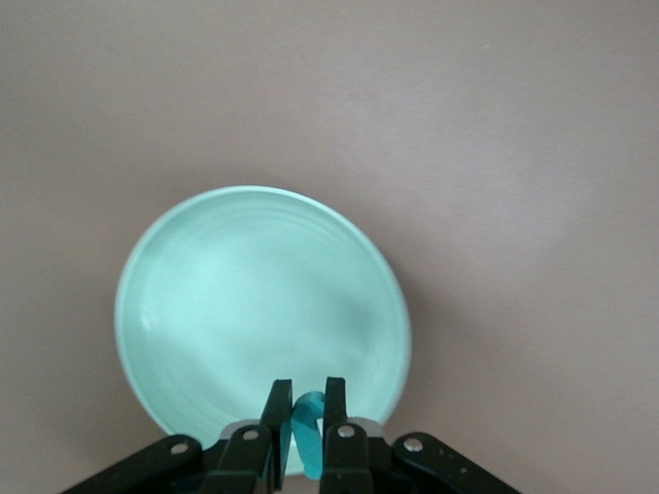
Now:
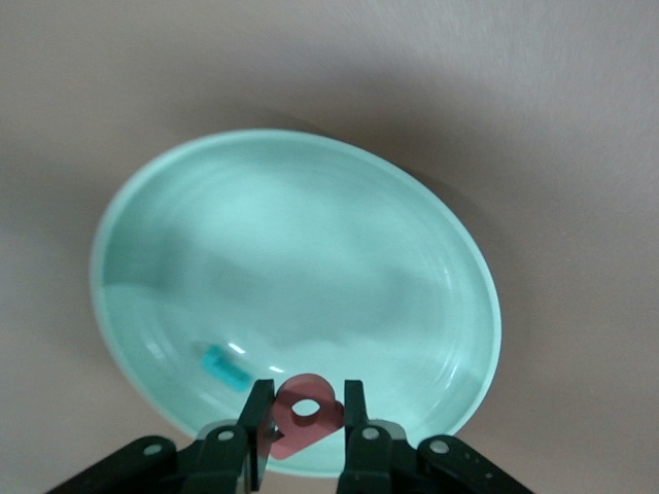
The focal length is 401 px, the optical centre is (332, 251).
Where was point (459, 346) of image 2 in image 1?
[375, 371]
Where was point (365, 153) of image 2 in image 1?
[336, 217]
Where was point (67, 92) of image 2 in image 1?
[153, 139]
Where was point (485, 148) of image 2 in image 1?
[411, 235]
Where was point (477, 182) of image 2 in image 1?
[404, 256]
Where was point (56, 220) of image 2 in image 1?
[104, 219]
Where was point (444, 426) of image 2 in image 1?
hidden
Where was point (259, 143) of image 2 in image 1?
[273, 197]
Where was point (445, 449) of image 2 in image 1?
on the gripper
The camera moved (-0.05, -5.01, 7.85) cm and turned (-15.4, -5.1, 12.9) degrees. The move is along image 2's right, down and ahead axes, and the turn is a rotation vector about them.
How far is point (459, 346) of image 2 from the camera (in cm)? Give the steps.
Match in image 1: (375, 371)
Lens distortion: small
With the camera's turn undone = (375, 371) rotated by (15.4, 5.1, -12.9) degrees = (422, 245)
Disparity in y = 245 - 346 = -101 px
Pixels from centre = 245 - 251 = -6 px
Depth = (focal length · move down - pixels from centre · move ahead) / disparity = (401 · (-5.01) - (-6) · 7.85) / (-101) = (-2009.01 - (-47.1)) / (-101) = -1961.91 / (-101) = 19.4 cm
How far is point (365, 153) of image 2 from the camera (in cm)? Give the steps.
Match in image 1: (336, 217)
Lens distortion: small
With the camera's turn undone = (336, 217) rotated by (15.4, 5.1, -12.9) degrees = (352, 99)
Disparity in y = 99 - 153 = -54 px
Pixels from centre = 99 - 251 = -152 px
Depth = (focal length · move down - pixels from centre · move ahead) / disparity = (401 · (-5.01) - (-152) · 7.85) / (-54) = (-2009.01 - (-1193.2)) / (-54) = -815.81 / (-54) = 15.1 cm
